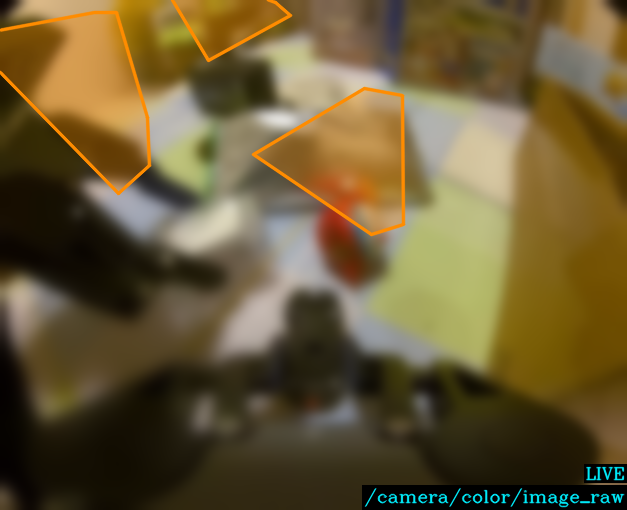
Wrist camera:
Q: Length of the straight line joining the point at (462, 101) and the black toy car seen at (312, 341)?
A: 47.1 cm
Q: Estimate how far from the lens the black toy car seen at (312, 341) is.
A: 13.4 cm
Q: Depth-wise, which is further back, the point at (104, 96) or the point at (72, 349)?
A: the point at (104, 96)
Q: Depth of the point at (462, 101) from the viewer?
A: 38.0 cm
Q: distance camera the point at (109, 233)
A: 10.5 cm
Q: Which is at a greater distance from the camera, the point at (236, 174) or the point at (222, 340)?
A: the point at (236, 174)
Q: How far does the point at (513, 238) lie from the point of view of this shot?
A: 21.0 cm
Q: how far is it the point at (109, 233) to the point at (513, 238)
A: 28.3 cm
